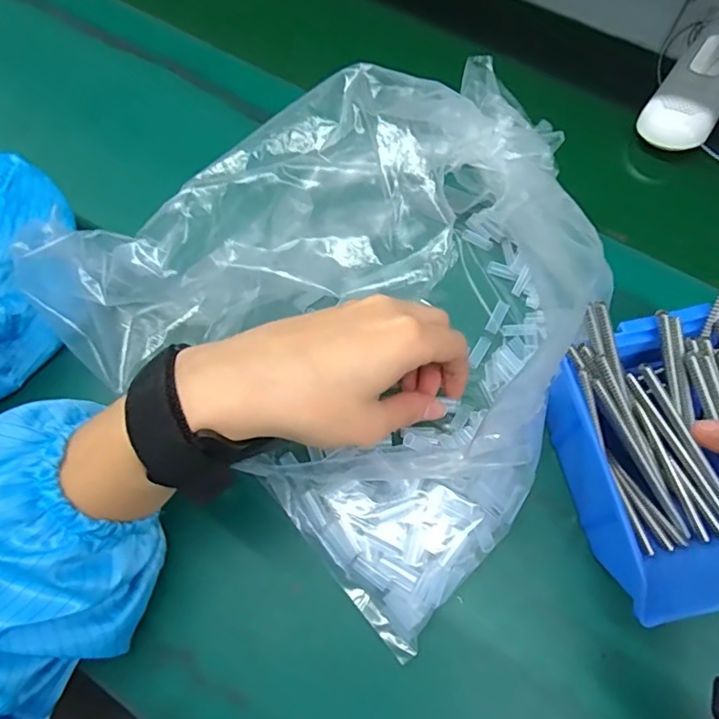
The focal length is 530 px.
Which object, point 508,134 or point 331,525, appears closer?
point 331,525

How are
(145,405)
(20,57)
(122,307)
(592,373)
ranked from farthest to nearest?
(20,57) > (122,307) > (592,373) > (145,405)

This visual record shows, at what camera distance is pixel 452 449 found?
299mm

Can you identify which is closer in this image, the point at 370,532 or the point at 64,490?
the point at 64,490

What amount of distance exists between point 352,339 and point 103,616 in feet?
0.559

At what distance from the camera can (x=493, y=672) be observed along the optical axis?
256 mm

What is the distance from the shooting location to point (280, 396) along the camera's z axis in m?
0.216

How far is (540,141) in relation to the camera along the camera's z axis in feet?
1.125

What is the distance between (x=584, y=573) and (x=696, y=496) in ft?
0.242

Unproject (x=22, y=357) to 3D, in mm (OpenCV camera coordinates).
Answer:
(-204, 0, 336)

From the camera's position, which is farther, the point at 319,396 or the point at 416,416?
the point at 416,416

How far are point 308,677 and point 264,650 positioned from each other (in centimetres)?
2.6

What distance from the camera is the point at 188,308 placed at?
1.007 ft

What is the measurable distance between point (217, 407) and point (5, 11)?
0.523 meters

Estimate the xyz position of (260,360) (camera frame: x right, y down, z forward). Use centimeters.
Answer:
(-4.0, 0.1, 22.2)

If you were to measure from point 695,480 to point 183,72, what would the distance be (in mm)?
477

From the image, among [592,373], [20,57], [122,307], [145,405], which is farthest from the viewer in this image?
[20,57]

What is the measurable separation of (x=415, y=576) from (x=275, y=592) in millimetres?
77

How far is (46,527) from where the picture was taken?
21.9 centimetres

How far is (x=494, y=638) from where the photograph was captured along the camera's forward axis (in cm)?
26.3

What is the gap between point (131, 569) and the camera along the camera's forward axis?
0.801 ft

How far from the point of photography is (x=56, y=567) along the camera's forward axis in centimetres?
21.7

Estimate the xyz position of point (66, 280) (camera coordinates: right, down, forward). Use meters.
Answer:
(-0.159, -0.043, 0.302)
